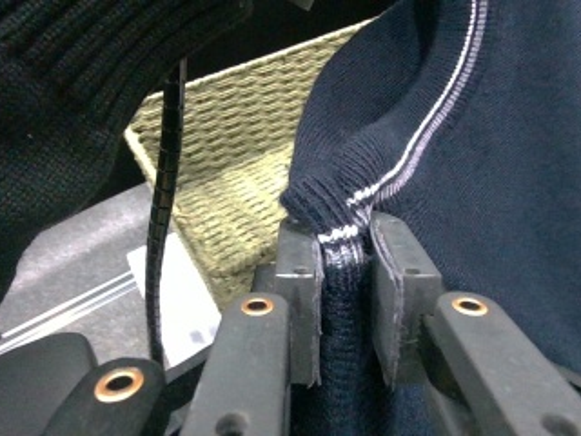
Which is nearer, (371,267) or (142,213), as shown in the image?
(371,267)

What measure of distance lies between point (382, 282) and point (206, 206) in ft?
1.22

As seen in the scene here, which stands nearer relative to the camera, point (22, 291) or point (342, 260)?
point (342, 260)

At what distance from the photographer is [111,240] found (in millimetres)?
1444

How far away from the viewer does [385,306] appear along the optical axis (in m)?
0.08

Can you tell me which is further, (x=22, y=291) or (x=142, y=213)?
(x=142, y=213)

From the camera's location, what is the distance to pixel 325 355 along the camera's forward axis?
9.0 cm

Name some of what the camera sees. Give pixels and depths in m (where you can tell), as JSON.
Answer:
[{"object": "basket", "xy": [229, 155], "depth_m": 0.475}, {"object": "dark knit sleeve", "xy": [20, 117]}, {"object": "garment", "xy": [556, 164]}]

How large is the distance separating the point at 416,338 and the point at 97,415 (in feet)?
0.19

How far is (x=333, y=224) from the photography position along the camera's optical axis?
0.10m

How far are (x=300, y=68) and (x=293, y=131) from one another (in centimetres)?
7.9

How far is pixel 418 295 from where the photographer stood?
7.7 cm

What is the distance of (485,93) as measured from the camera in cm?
15.3

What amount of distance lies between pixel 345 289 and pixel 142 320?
3.921ft

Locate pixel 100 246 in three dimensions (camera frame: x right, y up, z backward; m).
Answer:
(-0.677, -0.101, -1.428)

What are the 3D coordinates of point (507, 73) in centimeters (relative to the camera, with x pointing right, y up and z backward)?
(8.9, 5.9, -15.7)

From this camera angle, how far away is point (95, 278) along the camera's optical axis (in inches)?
51.50

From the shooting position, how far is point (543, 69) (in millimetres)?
159
